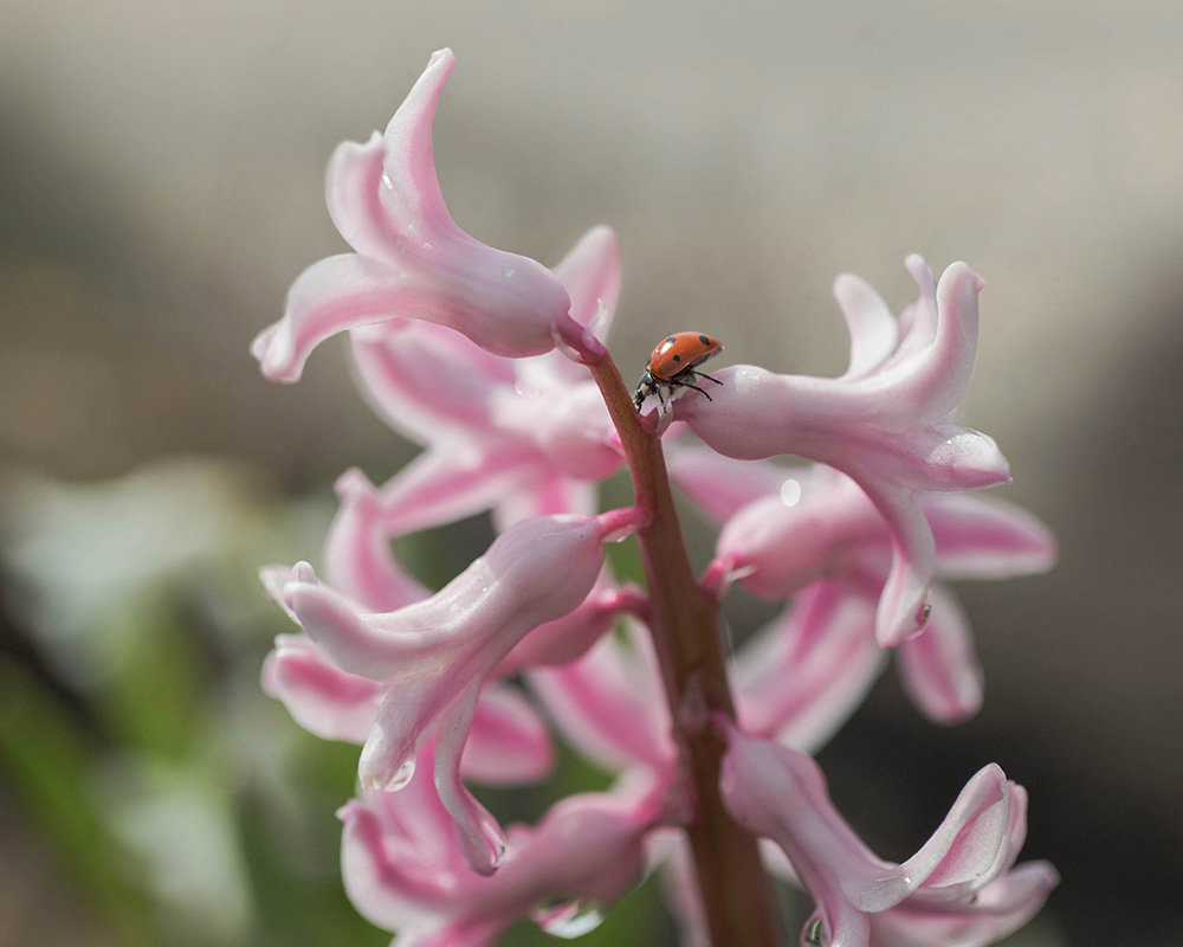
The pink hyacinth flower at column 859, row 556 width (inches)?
1.3

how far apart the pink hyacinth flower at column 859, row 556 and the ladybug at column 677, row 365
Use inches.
1.2

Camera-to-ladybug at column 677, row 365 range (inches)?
4.9

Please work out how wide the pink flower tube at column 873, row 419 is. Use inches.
1.0

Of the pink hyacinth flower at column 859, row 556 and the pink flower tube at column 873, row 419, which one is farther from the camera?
pink hyacinth flower

